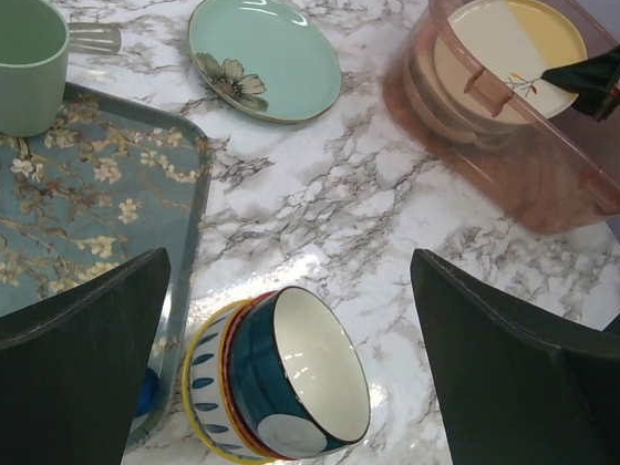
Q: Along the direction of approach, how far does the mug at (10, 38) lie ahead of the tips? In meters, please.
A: approximately 0.244 m
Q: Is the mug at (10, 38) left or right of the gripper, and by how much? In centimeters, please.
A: left 23.4 cm
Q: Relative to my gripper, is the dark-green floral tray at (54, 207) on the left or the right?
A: left
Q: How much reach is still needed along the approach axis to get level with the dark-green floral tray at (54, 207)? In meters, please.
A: approximately 0.154 m
